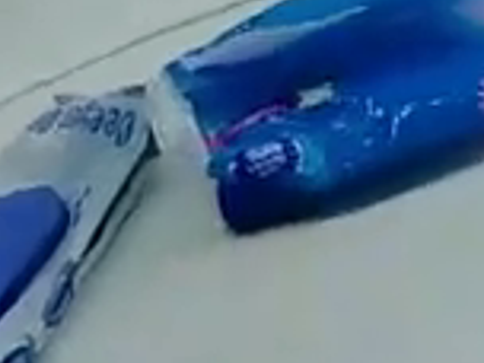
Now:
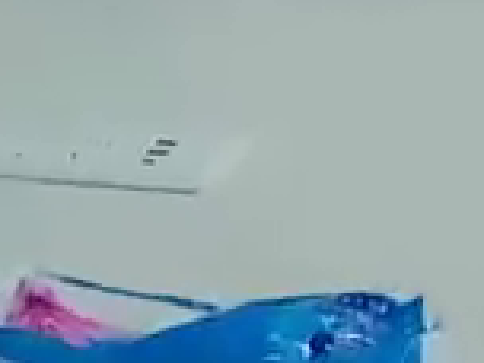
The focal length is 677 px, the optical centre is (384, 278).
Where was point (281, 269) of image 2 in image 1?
out of view
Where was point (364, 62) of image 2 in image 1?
out of view
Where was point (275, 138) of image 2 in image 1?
out of view
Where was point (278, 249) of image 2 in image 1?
out of view
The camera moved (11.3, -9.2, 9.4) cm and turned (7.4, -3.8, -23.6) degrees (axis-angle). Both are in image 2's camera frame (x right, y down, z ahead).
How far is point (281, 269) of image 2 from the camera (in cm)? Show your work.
In image 1: out of view, so can't triangulate
Depth by eye: about 26.7 cm
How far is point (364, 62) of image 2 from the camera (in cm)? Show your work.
In image 1: out of view, so can't triangulate
Depth by eye: about 45.3 cm
